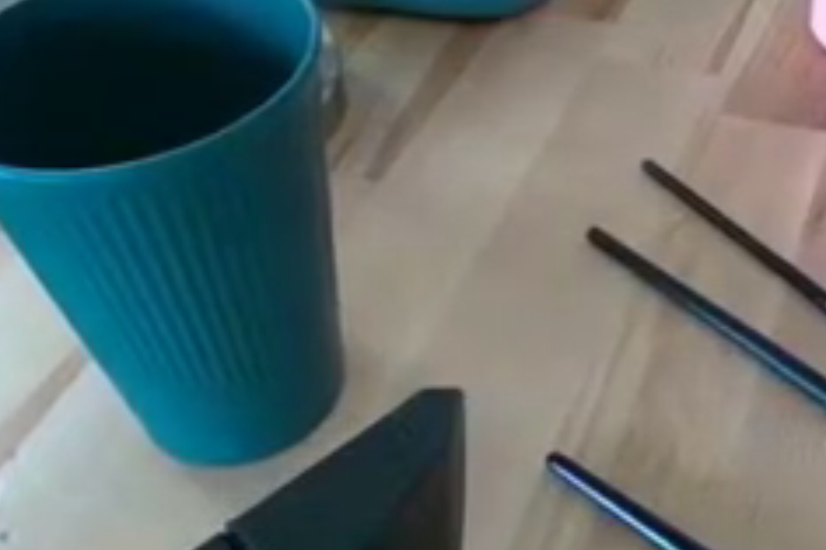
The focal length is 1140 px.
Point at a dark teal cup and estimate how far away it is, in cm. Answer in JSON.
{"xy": [124, 106], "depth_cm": 27.6}
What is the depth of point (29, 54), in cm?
25.5
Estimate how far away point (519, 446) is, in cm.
28.9
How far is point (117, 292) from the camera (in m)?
0.236
